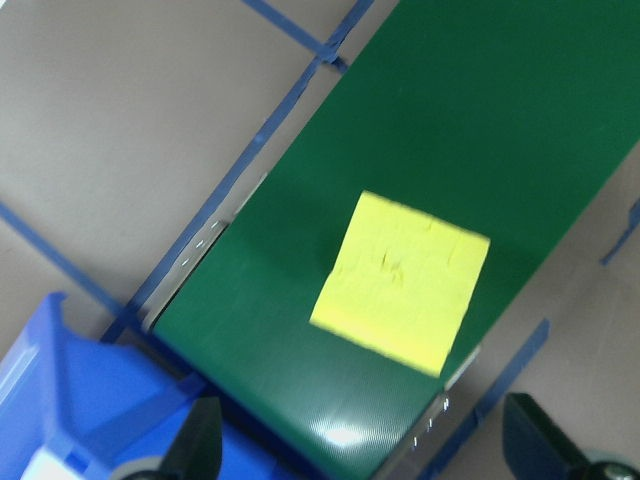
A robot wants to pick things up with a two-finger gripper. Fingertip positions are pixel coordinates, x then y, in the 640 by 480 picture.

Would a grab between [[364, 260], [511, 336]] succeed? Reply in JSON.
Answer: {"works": false, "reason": "finger_hits_object"}

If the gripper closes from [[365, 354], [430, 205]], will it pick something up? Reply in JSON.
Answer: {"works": true}

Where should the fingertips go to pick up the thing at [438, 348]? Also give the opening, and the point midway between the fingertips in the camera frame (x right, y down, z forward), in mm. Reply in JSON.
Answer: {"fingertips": [[320, 249], [479, 313]], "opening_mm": 90, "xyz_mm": [39, 21, 245]}

